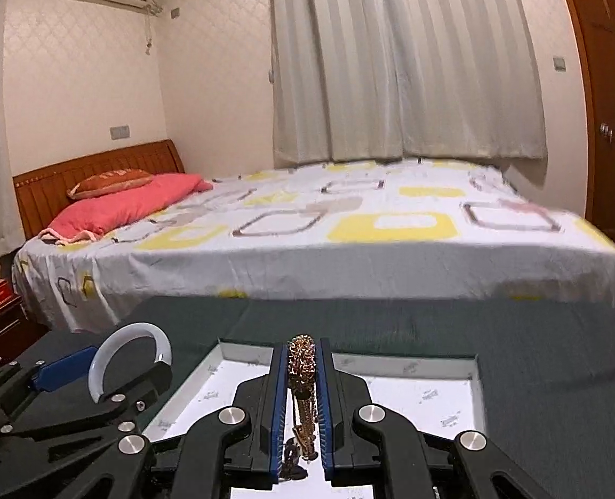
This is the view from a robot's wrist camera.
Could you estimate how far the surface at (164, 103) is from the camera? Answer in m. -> 2.16
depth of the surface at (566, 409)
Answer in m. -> 0.23
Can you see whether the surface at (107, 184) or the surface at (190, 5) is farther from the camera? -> surface at (190, 5)
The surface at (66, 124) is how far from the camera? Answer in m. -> 1.41
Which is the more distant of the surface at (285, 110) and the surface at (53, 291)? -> surface at (285, 110)
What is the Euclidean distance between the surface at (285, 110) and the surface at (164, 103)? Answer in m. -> 1.03
